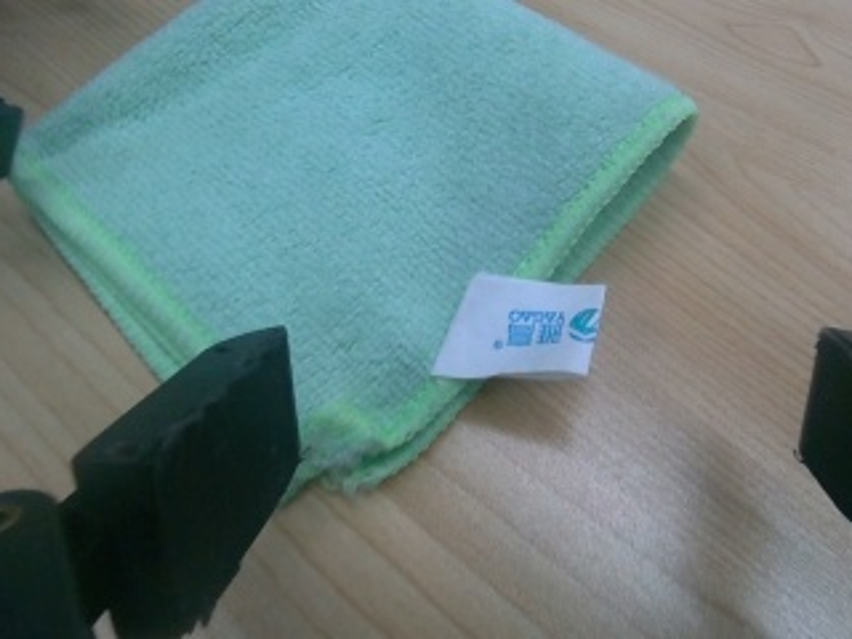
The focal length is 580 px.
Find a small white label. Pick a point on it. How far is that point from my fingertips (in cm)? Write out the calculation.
Where the fingertips would meet: pixel (542, 352), depth ≈ 11.2 cm
Small white label: pixel (523, 331), depth ≈ 11.6 cm
Forward = object depth - fingertip depth = 11.6 - 11.2 = 0.4 cm
Right of the fingertips ≈ -0.4 cm
Down from the fingertips ≈ -0.4 cm
Distance = sqrt(forward^2 + right^2 + down^2) = sqrt(0.4^2 + (-0.4)^2 + (-0.4)^2) = 0.7 cm
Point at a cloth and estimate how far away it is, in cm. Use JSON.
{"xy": [326, 153], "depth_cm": 14.9}
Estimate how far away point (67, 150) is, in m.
0.153
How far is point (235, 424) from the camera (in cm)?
7.0
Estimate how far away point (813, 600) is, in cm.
10.5
